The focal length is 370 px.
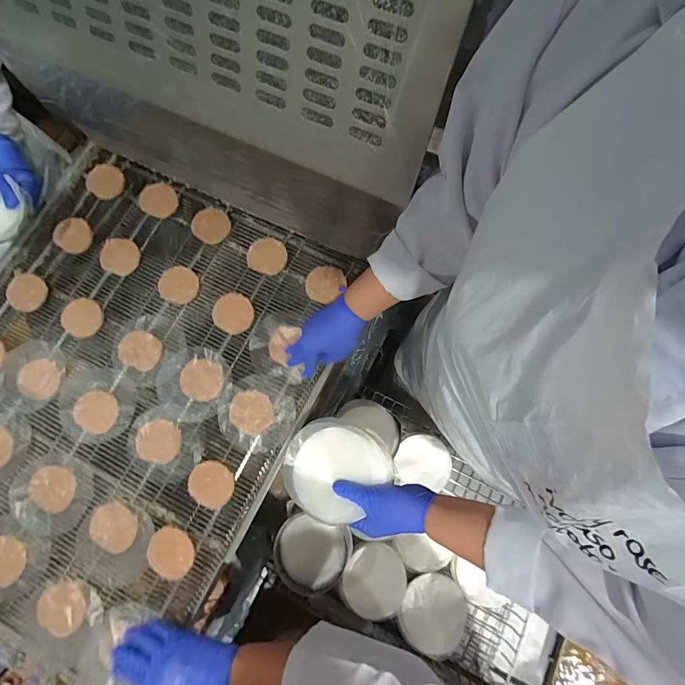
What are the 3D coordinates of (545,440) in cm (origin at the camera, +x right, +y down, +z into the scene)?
(10.6, 5.1, 19.0)

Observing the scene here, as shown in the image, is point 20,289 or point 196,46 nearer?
point 196,46

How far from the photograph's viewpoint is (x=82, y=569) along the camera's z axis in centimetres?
57.6

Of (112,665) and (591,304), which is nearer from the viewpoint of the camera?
(591,304)

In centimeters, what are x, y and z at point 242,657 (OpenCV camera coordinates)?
(-13.3, 42.4, 50.4)

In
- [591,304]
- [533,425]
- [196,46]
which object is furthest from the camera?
[196,46]

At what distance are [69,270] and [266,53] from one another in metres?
0.540

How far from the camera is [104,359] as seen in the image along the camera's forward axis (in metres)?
0.658

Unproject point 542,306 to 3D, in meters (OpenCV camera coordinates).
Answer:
(0.107, -0.019, 0.195)

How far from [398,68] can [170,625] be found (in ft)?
2.458

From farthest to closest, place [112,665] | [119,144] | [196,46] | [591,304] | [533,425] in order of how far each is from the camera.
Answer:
[119,144] > [112,665] > [196,46] > [533,425] > [591,304]

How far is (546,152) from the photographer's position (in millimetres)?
190

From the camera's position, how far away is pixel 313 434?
1.691 feet

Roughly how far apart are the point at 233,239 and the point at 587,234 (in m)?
0.609

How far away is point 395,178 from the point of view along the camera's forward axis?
41.8cm

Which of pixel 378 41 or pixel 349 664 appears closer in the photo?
pixel 378 41

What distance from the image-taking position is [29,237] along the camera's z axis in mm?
707

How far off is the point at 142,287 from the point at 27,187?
0.251m

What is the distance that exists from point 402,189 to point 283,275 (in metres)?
0.297

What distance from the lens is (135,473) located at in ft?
1.966

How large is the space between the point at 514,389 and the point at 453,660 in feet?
2.671

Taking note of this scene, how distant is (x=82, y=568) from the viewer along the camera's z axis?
1.892ft

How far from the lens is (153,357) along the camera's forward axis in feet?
2.125
